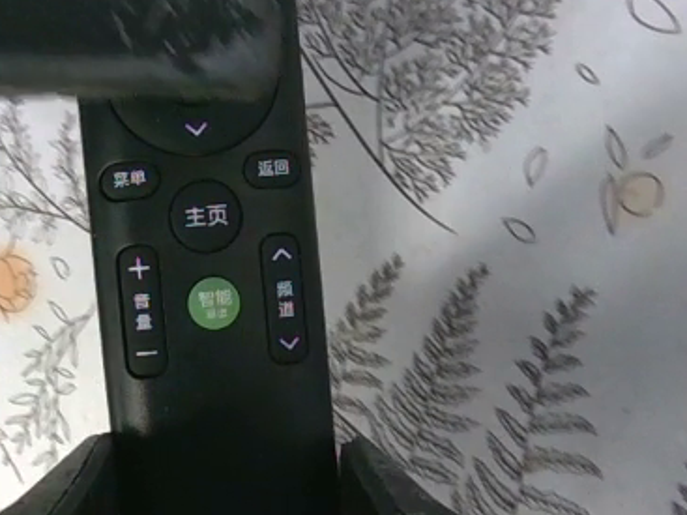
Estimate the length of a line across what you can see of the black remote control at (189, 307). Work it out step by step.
Actual size ≈ 3.8 cm
Edges: (99, 316), (321, 295)
Size in pixels = sqrt((321 - 99)^2 + (316 - 295)^2) = 223 px
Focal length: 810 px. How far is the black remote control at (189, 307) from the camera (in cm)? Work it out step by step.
Depth = focal length * actual size / size in pixels = 810 * 3.8 / 223 = 13.8 cm
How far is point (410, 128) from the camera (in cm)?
16.6
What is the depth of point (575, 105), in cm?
14.9
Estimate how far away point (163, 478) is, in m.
0.136
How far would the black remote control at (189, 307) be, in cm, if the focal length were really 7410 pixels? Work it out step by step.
Depth = focal length * actual size / size in pixels = 7410 * 3.8 / 223 = 126.3 cm
